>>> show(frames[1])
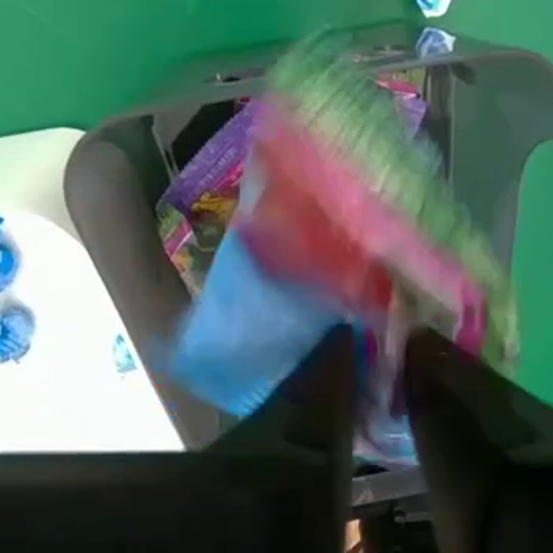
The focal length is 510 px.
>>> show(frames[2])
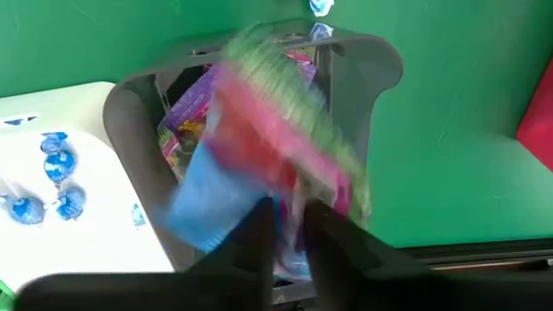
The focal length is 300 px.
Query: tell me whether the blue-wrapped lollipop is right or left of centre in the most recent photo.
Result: Left
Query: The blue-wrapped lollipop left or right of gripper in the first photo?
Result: Left
